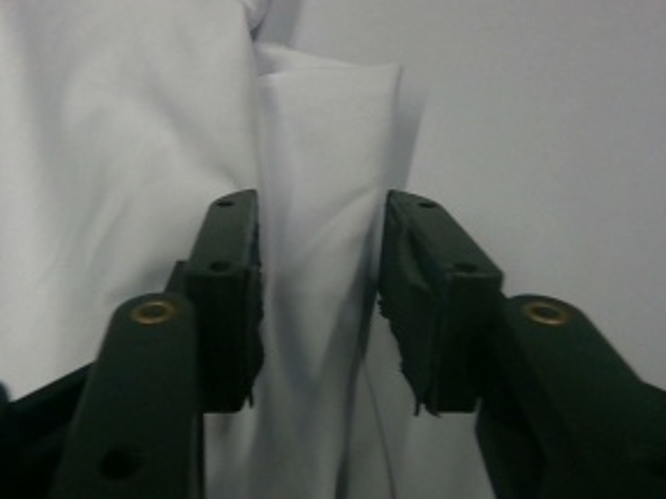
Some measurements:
**Question:** distance from camera to point <391, 190>? Roughly is fine. Say it as you would aloud.
**Answer:** eleven centimetres

**Question:** Is point <139, 285> or is point <662, 47> the farther one from the camera?
**Answer:** point <662, 47>

**Question:** I need to know if point <52, 72> is closer than 30 centimetres to the camera. Return a boolean.
**Answer:** true

